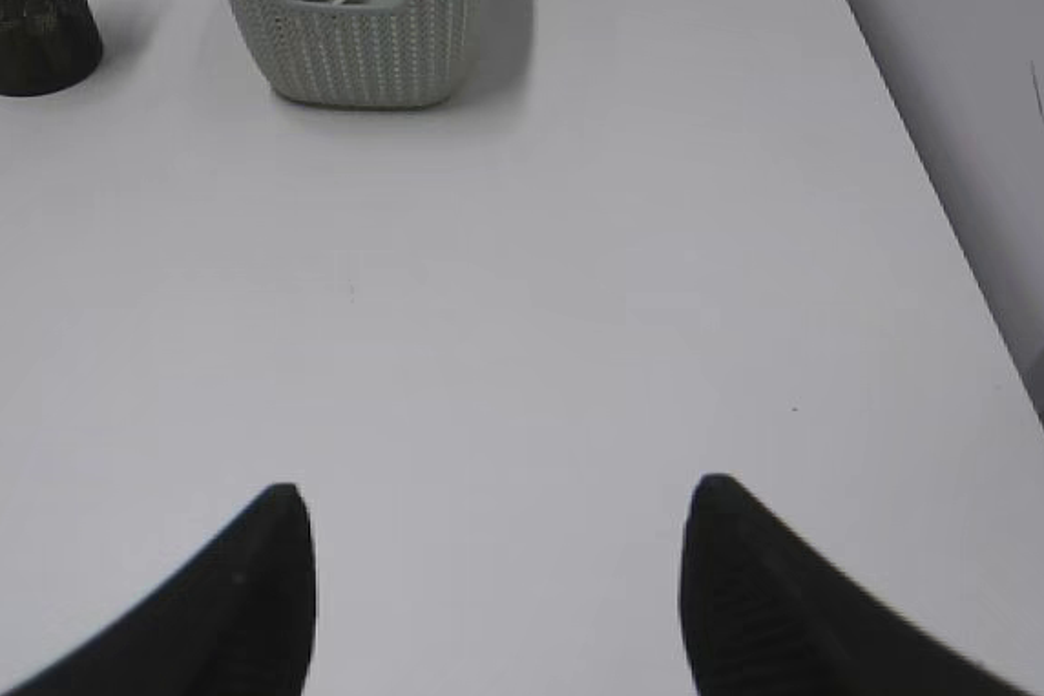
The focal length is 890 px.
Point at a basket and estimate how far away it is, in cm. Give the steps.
Pixel: (365, 31)
Opposite edges: (241, 32), (475, 32)
Apparent size = 475 - 241 = 234 px
Actual size ≈ 12.7 cm
Depth = focal length * actual size / apparent size = 890 * 12.7 / 234 = 48.3 cm
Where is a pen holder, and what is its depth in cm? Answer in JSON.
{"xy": [20, 21], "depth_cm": 50.6}
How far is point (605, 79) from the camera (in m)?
0.545
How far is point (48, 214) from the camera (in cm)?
46.8
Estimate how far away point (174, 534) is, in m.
0.360
